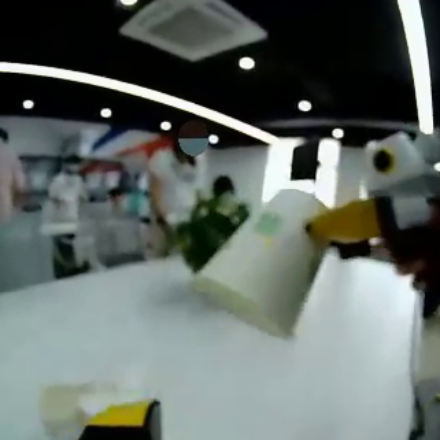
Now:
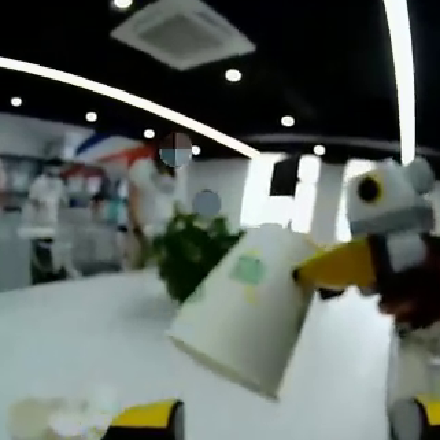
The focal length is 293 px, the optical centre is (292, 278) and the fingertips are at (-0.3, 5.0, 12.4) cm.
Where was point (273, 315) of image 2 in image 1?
[288, 264]
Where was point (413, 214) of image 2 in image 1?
[423, 181]
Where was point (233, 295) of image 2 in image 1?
[255, 245]
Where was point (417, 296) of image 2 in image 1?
[426, 255]
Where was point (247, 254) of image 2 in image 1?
[267, 211]
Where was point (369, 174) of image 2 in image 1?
[382, 147]
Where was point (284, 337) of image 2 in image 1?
[298, 285]
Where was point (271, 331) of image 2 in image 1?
[286, 279]
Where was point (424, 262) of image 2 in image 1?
[429, 221]
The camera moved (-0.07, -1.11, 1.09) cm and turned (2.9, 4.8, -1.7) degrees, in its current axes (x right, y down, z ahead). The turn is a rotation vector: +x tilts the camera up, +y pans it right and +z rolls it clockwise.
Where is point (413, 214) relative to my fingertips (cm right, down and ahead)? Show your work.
In image 1: (423, 181)
Lens distortion: too large to triangulate
Estimated depth ≈ 23.2 cm
Right of the camera ≈ 10.4 cm
Down from the camera ≈ -5.5 cm
Offset = (right, down, depth) − fingertips = (10.4, -5.5, 23.2) − (-0.3, 5.0, 12.4) = (10.7, -10.5, 10.8) cm
Between the fingers? no
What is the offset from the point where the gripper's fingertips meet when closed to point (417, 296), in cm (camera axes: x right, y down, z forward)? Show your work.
In image 1: (426, 255)
Lens distortion: too large to triangulate
Estimated depth ≈ 23.6 cm
Right of the camera ≈ 10.8 cm
Down from the camera ≈ 1.6 cm
Offset = (right, down, depth) − fingertips = (10.8, 1.6, 23.6) − (-0.3, 5.0, 12.4) = (11.1, -3.4, 11.2) cm
Between the fingers? no
